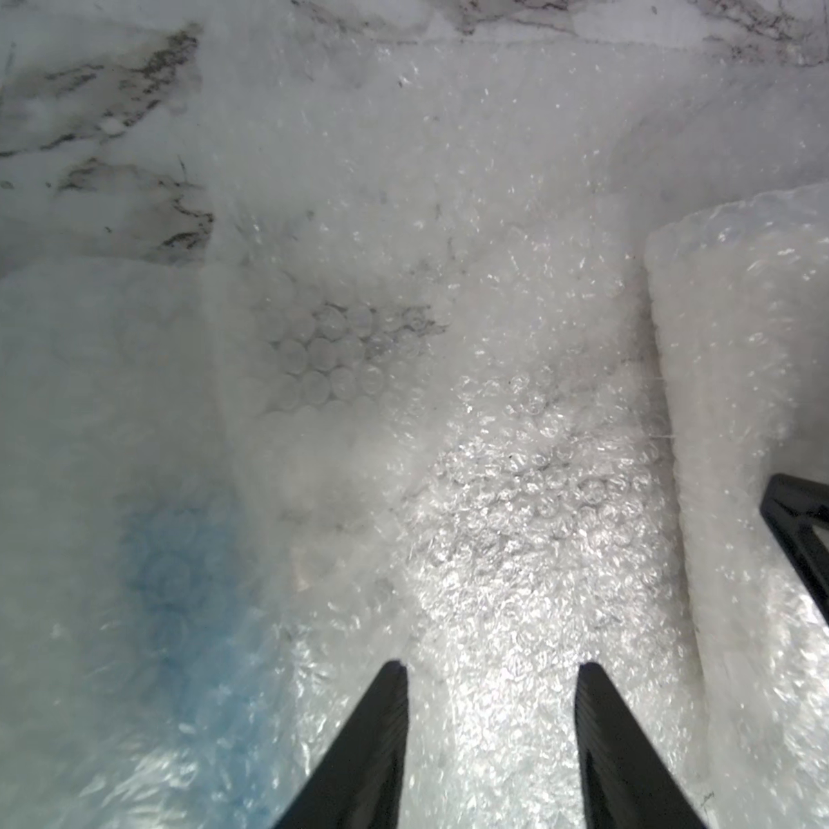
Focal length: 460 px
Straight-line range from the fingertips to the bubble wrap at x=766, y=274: 137 millimetres.
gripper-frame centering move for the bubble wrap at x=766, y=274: Right by 88 millimetres, then up by 61 millimetres.
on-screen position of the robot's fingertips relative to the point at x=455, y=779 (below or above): Above.
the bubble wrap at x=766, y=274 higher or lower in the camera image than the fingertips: Higher.
